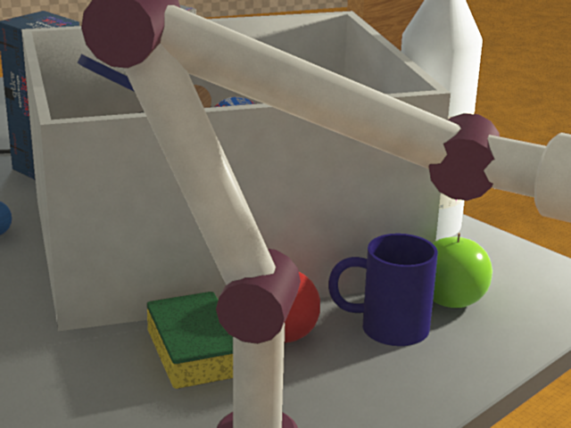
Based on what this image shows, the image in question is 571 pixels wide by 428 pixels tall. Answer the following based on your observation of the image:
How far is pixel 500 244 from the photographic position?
122.4cm

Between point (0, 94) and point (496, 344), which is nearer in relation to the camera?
point (496, 344)

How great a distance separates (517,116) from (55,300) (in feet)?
9.758

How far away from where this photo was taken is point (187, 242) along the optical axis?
1.034 meters

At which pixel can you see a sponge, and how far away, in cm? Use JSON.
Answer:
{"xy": [191, 339], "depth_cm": 97.1}

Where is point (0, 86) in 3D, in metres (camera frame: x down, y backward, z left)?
(-0.202, -1.660, 0.453)

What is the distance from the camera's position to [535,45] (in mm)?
4542

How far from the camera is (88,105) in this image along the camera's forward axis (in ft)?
4.095

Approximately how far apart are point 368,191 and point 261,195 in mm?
112

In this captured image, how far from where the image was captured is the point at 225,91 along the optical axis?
1288mm

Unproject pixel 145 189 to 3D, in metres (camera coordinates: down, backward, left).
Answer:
(-0.023, -0.996, 0.133)

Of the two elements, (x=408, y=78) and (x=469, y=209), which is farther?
(x=469, y=209)

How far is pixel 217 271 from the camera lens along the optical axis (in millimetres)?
1058

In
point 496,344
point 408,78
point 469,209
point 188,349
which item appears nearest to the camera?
point 188,349

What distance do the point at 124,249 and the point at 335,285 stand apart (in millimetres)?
211

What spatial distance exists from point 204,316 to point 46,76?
39.1cm

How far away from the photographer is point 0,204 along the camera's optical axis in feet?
3.928

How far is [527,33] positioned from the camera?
184.85 inches
